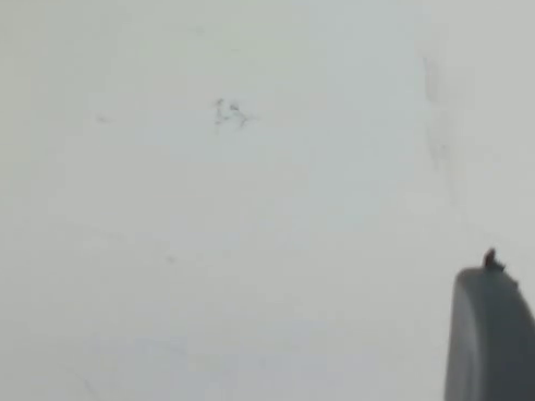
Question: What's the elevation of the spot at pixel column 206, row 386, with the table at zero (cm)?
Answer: approx. 0.0 cm

